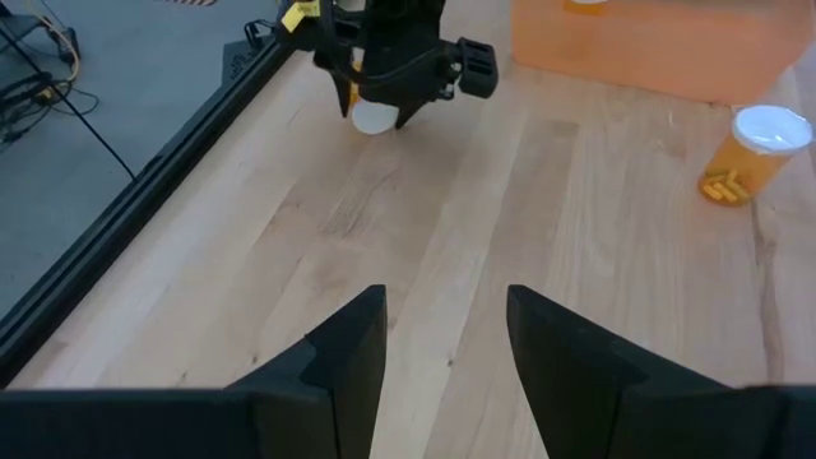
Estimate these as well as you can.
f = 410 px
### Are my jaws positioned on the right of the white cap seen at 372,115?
Yes.

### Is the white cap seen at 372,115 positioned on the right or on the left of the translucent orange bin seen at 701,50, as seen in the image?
Left.

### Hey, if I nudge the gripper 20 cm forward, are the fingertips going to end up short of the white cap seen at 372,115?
Yes.

